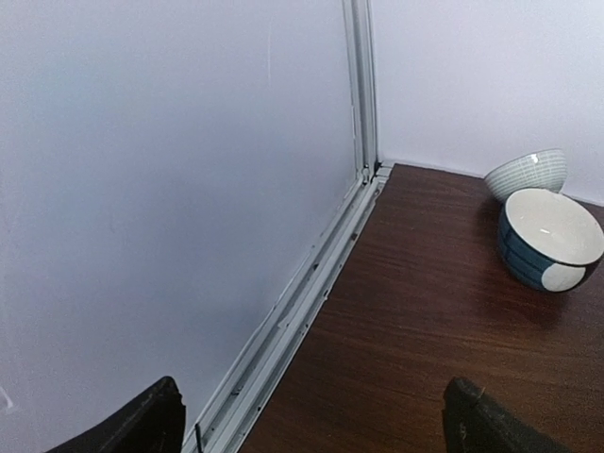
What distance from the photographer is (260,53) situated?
225 mm

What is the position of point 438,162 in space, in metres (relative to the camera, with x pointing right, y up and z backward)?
(0.200, 0.115, -0.462)

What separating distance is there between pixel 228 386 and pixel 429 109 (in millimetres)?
430

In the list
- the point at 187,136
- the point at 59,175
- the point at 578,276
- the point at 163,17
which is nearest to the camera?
the point at 59,175

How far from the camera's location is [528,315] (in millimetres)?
238

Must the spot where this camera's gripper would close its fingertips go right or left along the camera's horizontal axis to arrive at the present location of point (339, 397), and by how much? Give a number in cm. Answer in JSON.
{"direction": "right", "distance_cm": 2.0}

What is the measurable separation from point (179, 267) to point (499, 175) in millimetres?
330

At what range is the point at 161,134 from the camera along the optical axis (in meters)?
0.164

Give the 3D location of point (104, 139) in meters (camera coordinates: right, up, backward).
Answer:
(-0.104, 0.049, -0.132)

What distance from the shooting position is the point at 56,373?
0.391 ft

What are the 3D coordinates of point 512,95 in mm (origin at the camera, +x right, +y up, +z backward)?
(274, 190, -342)

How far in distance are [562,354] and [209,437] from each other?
0.298 metres

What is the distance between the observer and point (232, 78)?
0.670ft

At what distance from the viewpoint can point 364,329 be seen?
0.850 feet

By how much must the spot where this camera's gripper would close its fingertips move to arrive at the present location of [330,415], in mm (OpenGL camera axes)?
(13, -78, -113)

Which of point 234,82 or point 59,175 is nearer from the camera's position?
point 59,175

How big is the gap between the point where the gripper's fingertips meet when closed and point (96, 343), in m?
0.130

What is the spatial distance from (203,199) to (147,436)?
160 millimetres

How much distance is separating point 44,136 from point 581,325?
410mm

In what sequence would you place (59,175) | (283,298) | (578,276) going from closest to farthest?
(59,175)
(578,276)
(283,298)

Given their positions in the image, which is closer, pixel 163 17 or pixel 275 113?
pixel 163 17

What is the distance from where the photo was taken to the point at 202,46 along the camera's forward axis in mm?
172

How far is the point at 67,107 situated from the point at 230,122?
12.0cm

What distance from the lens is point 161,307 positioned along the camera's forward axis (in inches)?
7.29

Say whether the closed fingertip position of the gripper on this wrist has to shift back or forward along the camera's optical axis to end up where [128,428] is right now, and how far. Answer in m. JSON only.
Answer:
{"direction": "back", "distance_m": 0.031}

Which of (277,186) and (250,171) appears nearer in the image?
(250,171)

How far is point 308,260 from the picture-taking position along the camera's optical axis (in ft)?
1.139
